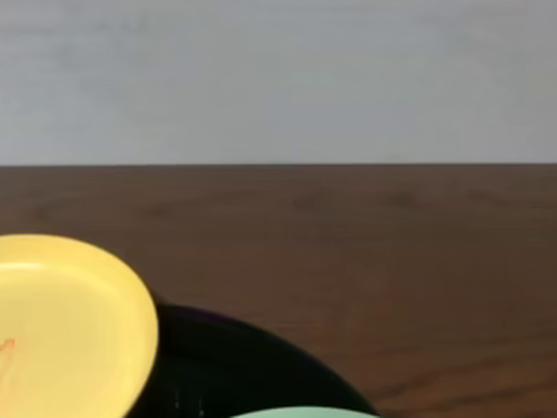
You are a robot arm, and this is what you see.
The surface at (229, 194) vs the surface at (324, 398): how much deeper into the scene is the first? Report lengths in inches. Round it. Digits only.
11
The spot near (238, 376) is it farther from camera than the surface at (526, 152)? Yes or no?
no
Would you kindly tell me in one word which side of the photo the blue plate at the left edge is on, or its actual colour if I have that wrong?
Yellow
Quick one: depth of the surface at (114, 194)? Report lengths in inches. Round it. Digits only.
23
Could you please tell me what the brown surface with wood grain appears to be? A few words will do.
A wooden tabletop
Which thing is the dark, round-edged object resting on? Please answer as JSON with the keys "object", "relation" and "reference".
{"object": "dark round-edged object", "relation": "on", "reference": "brown wooden surface"}
